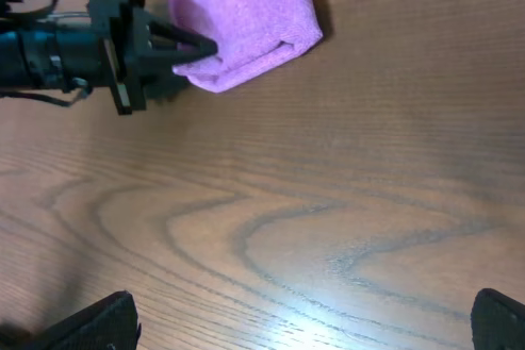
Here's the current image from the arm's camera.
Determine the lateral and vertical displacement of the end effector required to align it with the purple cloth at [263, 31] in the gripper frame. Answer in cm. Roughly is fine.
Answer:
It's 3 cm left and 7 cm up.
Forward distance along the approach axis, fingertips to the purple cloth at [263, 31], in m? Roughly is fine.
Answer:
About 0.26 m along the axis.
